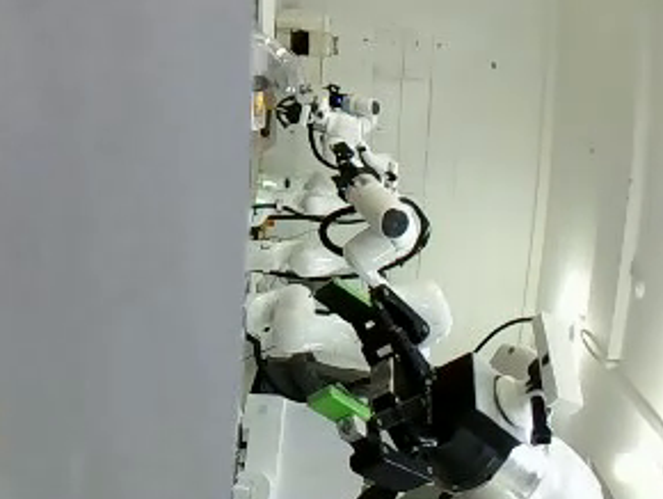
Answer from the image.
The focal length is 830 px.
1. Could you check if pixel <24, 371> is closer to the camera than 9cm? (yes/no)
no
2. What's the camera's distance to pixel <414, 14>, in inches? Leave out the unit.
190.6
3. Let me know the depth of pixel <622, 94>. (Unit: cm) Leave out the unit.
399.2
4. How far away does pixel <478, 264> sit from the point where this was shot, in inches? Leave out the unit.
203.6
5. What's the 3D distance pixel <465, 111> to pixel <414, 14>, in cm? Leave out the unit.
65.0
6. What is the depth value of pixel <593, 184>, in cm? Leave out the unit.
445.7
